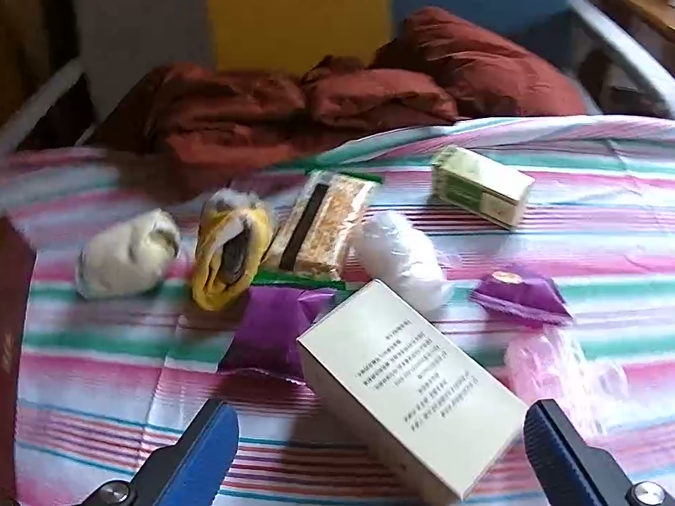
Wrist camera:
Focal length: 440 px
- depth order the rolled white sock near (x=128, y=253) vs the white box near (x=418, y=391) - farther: the rolled white sock
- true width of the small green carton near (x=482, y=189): 1.7 inches
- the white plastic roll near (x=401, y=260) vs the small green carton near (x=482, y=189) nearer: the white plastic roll
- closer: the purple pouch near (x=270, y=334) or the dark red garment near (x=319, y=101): the purple pouch
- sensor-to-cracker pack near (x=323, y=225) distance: 11.2 inches
